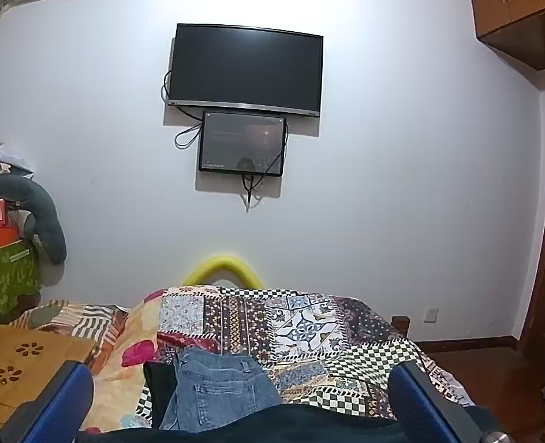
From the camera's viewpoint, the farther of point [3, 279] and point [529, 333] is point [529, 333].
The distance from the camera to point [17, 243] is 4.4ft.
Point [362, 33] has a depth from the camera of 5.7ft.
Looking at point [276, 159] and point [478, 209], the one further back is point [478, 209].
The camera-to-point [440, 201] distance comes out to 6.3ft.
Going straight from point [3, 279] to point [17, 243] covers 0.7ft.
